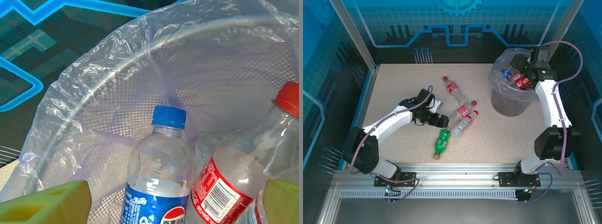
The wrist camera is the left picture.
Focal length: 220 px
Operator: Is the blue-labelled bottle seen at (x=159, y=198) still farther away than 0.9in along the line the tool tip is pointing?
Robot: Yes.
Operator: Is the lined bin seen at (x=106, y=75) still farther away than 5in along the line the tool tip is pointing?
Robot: No.
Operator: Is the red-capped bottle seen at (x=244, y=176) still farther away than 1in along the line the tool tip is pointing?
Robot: Yes.
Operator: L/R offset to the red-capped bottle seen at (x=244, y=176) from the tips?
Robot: Right: 52mm.
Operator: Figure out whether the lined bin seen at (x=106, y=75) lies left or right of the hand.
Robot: Left.
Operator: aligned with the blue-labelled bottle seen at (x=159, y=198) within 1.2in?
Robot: No.
